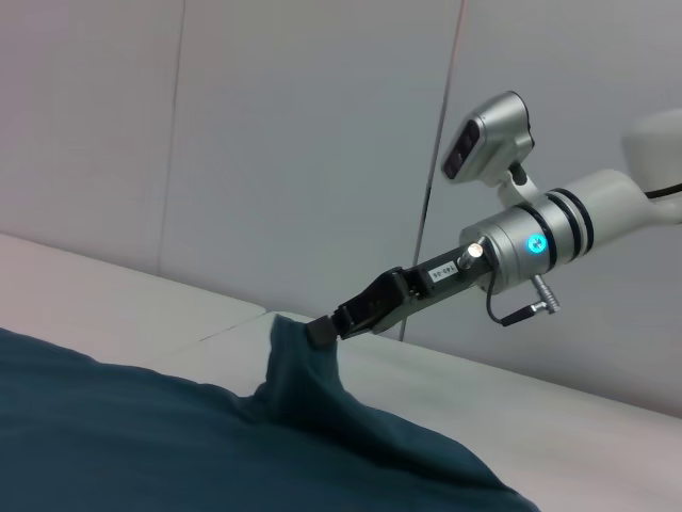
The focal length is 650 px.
How much more remote from the camera is point (241,244) than point (176,350)? Give it in cm. Number only.
23.7
Tell me how far into the scene point (330,172) sits, measured from the camera. Give it in cm. Number only.
87.2
i need the depth for point (144,240)
Give it in cm. Number only.
99.8
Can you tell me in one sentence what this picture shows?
A silver and black robot arm with a camera mounted on it grips a raised bit of dark teal fabric lying on a white surface, with pale panels behind.
what is distance of the shirt @ (129,428) to the camera
Give it in cm. Number only.
51.8
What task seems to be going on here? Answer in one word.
Folding
